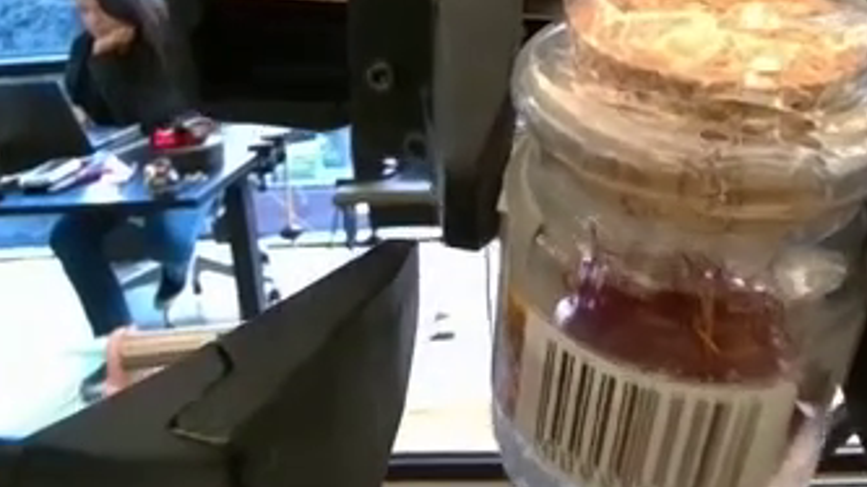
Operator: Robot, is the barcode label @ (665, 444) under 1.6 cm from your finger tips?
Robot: no
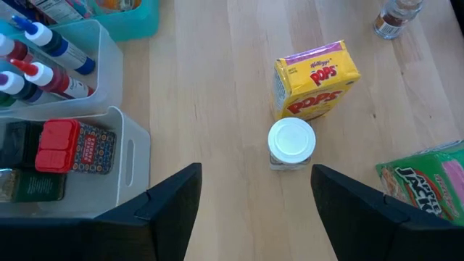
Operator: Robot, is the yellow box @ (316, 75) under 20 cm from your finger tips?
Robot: yes
